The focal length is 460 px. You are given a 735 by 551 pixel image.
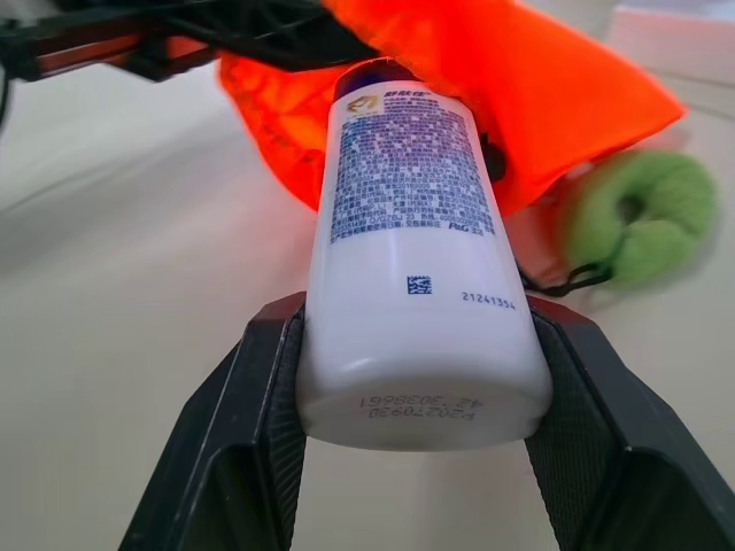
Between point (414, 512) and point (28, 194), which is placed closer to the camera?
point (414, 512)

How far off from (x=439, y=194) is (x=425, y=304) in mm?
29

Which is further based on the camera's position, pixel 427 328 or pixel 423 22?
pixel 423 22

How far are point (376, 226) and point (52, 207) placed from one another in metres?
0.229

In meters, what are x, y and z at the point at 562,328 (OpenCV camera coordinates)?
(0.033, 0.009, 0.075)

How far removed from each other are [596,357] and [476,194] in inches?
1.74

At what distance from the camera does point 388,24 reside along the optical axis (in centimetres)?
11.9

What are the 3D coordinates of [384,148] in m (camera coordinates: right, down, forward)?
(0.005, -0.029, 0.103)

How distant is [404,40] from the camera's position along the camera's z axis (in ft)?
0.395

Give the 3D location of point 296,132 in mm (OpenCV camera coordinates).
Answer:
(-23, -51, 162)

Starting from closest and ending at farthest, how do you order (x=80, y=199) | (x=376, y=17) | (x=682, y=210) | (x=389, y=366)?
(x=389, y=366), (x=376, y=17), (x=682, y=210), (x=80, y=199)

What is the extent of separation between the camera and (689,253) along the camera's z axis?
16.6cm

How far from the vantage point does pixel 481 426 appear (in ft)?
0.251

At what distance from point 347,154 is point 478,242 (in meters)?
0.040

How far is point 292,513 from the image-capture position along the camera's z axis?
7.2 cm

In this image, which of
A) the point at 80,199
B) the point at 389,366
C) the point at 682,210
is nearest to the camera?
the point at 389,366

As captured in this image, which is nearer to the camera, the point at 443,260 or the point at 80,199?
the point at 443,260

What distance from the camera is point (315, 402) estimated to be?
0.234 feet

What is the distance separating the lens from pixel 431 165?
99 millimetres

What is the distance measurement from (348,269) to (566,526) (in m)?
0.053

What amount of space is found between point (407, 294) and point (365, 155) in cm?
4.2

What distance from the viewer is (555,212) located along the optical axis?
0.634ft

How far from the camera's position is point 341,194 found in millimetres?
99
